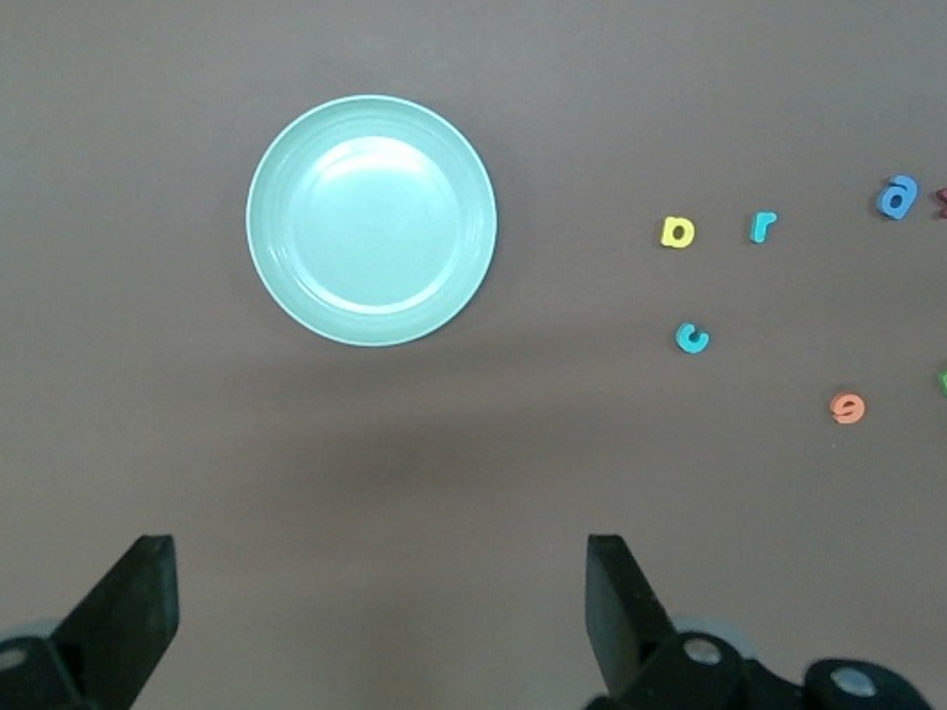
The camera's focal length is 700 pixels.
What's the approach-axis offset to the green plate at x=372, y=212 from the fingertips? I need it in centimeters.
41.4 cm forward.

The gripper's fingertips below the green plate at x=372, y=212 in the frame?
Yes.

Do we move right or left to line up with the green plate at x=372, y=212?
From what I can see, left.

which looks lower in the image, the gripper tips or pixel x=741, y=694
In the image, pixel x=741, y=694 appears lower than the gripper tips.

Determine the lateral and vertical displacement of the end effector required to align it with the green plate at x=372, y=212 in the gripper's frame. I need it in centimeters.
Move the gripper 3.5 cm left and 8.8 cm up.

